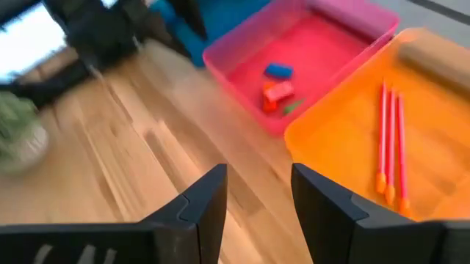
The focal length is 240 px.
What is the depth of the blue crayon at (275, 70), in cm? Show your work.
Actual span ~ 4.6 cm
Opposite edges: (266, 68), (291, 74)
Span in the image = sqrt((291 - 266)**2 + (74 - 68)**2) = 26 px
Distance from the camera = focal length * actual span / span in the image = 240 * 4.6 / 26 = 42.5 cm
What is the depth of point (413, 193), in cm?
29.7
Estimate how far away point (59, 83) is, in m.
0.506
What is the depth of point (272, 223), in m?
0.316
